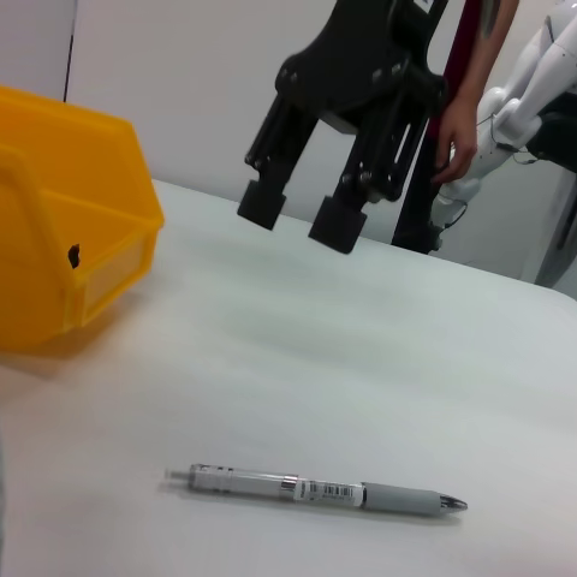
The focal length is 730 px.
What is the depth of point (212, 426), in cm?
39.4
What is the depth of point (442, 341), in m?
0.57
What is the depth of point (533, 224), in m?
2.09
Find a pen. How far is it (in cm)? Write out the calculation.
Location: (321, 489)
Opposite edges: (166, 474), (466, 507)
Size in pixels = sqrt((466 - 166)^2 + (507 - 474)^2) = 302 px
Physical size ≈ 14.9 cm
Distance from the camera = focal length * physical size / size in pixels = 730 * 14.9 / 302 = 36.0 cm
